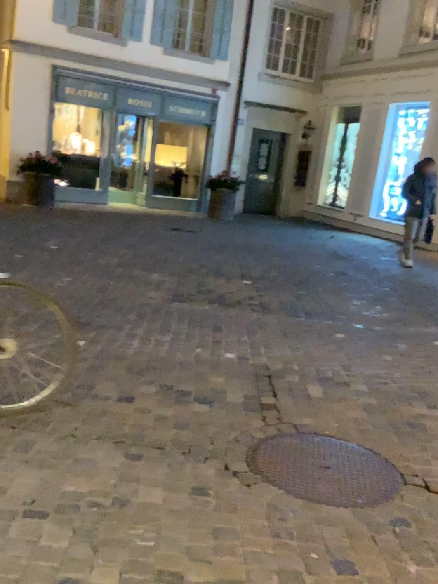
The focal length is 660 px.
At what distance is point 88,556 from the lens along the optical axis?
2150mm

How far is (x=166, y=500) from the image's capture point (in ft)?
8.51

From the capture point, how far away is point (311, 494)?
2.80 m

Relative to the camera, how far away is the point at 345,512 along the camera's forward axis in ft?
8.74

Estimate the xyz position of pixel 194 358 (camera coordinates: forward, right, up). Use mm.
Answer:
(4353, -164, -439)

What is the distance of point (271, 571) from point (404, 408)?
6.46 ft

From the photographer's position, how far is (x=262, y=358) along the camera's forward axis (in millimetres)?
4525

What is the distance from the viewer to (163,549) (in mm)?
2250

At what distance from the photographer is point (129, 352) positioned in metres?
4.31

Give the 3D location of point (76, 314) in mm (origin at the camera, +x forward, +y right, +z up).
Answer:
(4984, -1073, -175)

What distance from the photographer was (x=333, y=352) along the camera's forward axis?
4858 mm

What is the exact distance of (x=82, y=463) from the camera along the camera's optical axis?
281 cm

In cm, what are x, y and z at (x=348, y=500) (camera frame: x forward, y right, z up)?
(277, 55, -88)
